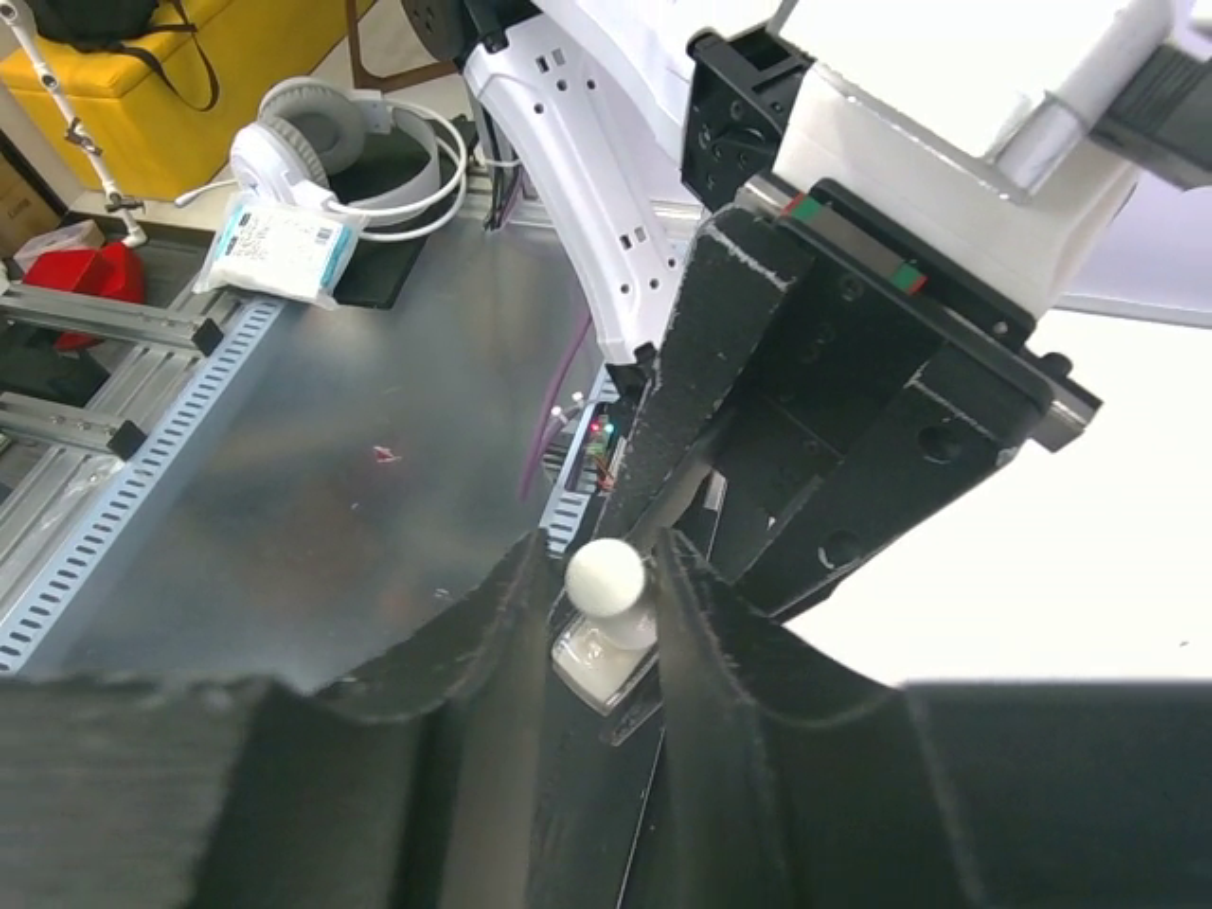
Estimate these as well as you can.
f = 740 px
Question: Ignore everything else; how wide is the white rounded cap @ (603, 582)?
A. 5.6 centimeters
B. 2.9 centimeters
C. 10.7 centimeters
D. 1.5 centimeters
Answer: D

